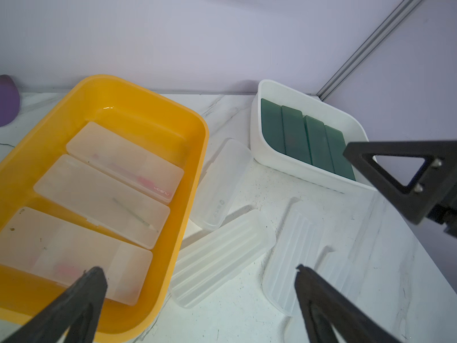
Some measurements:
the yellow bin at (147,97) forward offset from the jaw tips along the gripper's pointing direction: 0.346 m
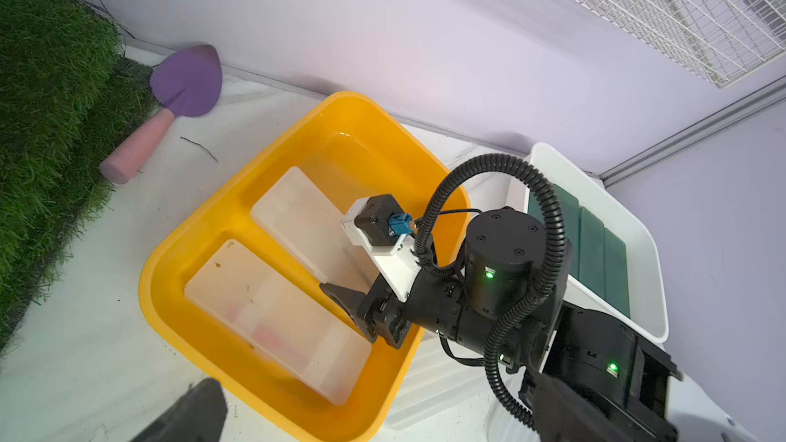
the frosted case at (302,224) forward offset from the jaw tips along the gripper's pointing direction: 0.263 m
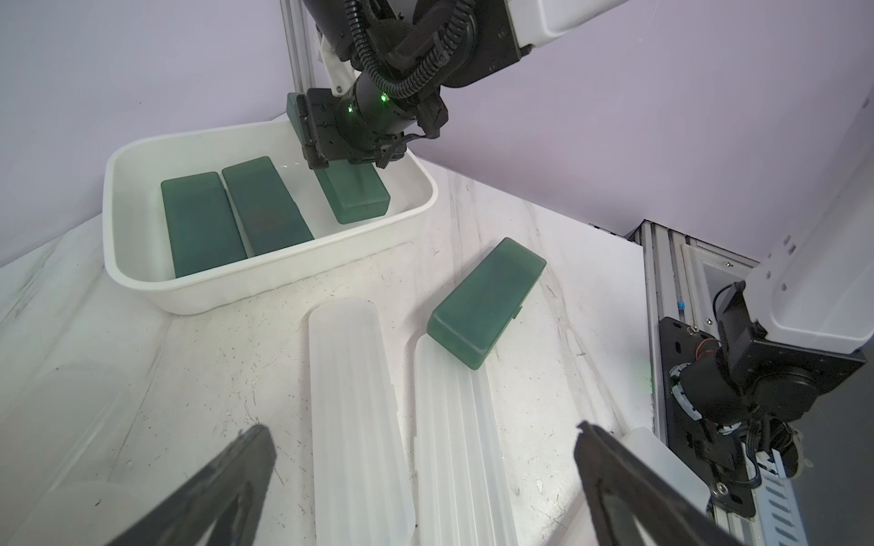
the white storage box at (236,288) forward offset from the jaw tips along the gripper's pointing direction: 0.222 m
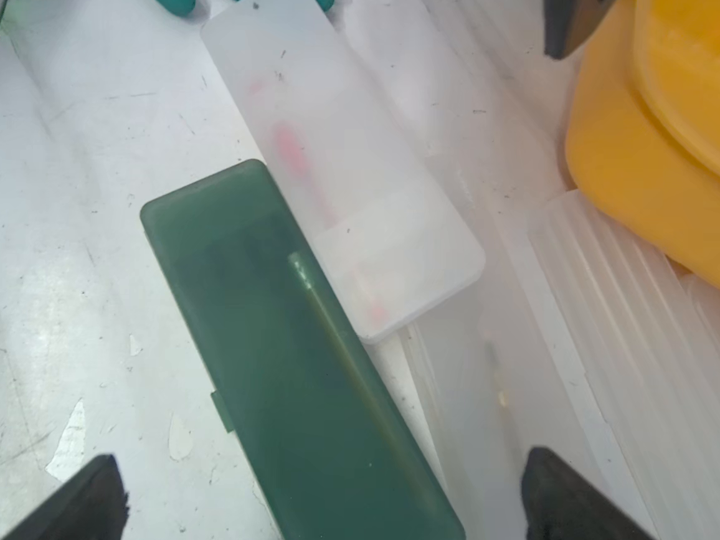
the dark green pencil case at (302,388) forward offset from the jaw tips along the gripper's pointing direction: 0.080 m
